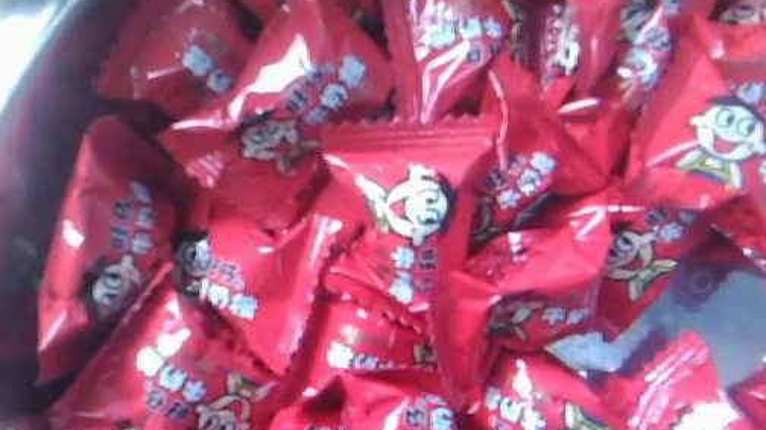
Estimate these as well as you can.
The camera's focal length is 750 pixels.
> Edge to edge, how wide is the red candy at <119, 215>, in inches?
~0.7 in
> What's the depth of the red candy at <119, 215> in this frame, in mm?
~131 mm
